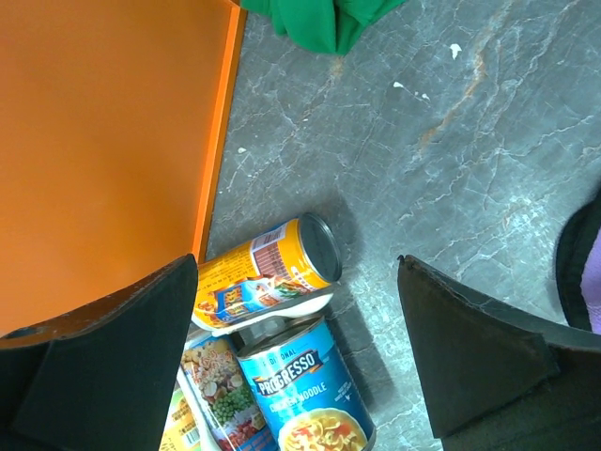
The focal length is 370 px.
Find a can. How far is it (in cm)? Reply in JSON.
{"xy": [297, 375], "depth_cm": 28.4}
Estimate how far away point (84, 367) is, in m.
0.07
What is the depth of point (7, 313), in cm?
23.7
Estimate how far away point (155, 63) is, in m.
0.29
